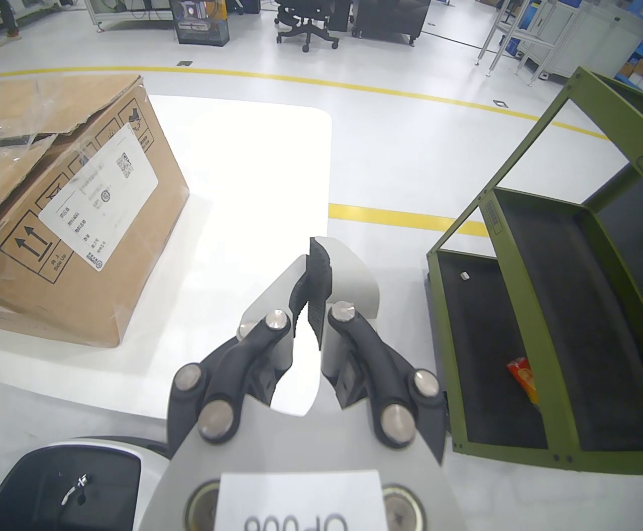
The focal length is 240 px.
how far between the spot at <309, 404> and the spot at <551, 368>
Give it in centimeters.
About 53.1 centimeters.
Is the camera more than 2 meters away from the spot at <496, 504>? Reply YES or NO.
NO.
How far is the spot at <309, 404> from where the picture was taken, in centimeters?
About 23.9 centimeters.
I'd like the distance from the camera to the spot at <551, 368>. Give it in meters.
About 0.437 meters.
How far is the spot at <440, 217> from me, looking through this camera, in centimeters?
About 125.8 centimeters.
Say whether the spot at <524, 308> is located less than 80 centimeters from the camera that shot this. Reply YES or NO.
YES.
